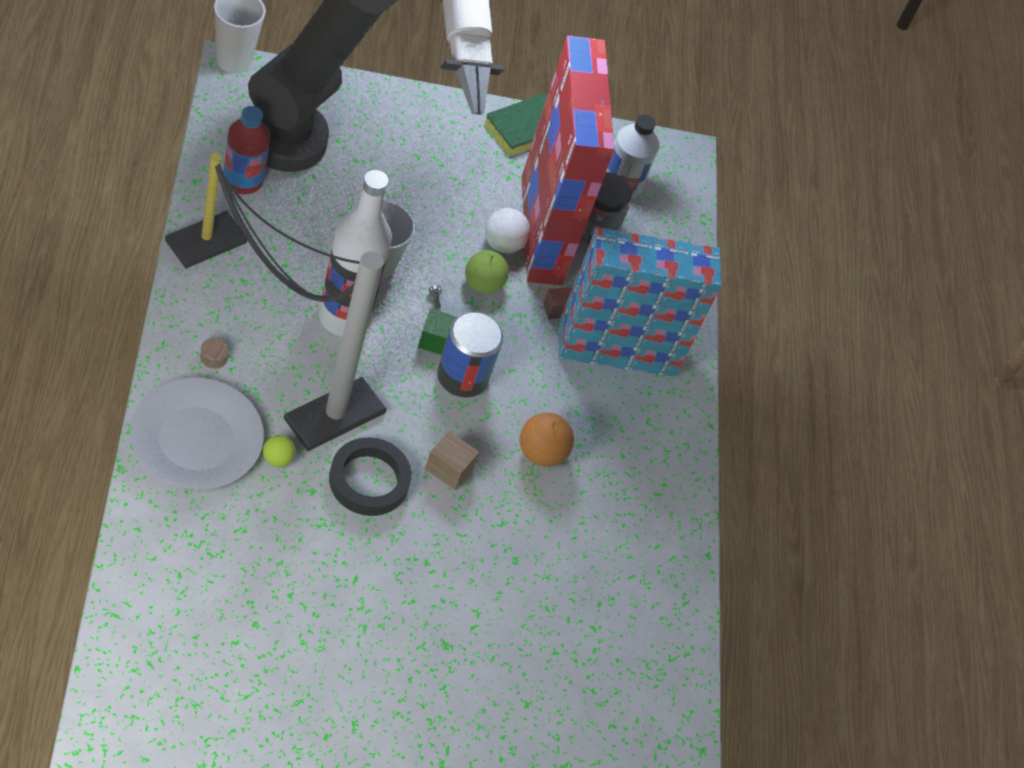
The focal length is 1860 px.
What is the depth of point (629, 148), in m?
2.782
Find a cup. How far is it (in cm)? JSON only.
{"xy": [237, 32], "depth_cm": 275.7}
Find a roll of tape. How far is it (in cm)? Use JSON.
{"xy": [378, 452], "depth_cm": 250.2}
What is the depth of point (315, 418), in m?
2.511
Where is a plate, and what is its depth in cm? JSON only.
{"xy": [196, 433], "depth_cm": 247.2}
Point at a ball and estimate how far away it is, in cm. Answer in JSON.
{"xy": [279, 451], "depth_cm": 244.2}
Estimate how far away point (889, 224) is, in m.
3.869
